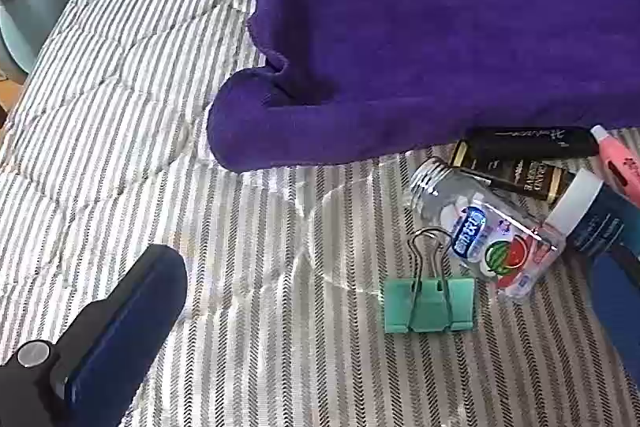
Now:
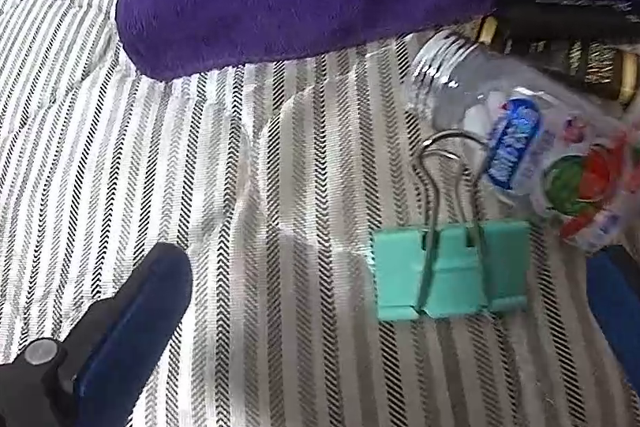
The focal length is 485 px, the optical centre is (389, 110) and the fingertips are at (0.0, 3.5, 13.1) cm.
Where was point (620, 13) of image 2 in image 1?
[555, 140]
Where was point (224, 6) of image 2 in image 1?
[286, 133]
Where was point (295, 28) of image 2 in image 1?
[334, 148]
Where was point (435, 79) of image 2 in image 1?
[424, 189]
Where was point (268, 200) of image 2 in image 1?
[316, 259]
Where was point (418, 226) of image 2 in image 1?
[410, 278]
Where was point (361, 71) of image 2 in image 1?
[376, 176]
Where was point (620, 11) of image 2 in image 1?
[555, 138]
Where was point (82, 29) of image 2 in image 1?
[162, 121]
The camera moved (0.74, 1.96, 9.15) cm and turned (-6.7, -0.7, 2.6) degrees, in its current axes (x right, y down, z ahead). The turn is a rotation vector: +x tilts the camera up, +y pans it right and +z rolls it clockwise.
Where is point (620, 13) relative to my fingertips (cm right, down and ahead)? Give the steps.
Match in image 1: (555, 140)
Lens distortion: too large to triangulate
Depth by eye ≈ 16.9 cm
Right of the camera ≈ 8.9 cm
Down from the camera ≈ -3.8 cm
From the fingertips = (right, down, depth) - fingertips = (8.9, -3.8, 16.9) - (0.0, 3.5, 13.1) = (8.9, -7.3, 3.8) cm
Between the fingers? no
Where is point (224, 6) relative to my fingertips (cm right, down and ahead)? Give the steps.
Match in image 1: (286, 133)
Lens distortion: too large to triangulate
Depth by eye ≈ 15.6 cm
Right of the camera ≈ -5.6 cm
Down from the camera ≈ -3.5 cm
From the fingertips = (right, down, depth) - fingertips = (-5.6, -3.5, 15.6) - (0.0, 3.5, 13.1) = (-5.6, -7.0, 2.5) cm
Between the fingers? no
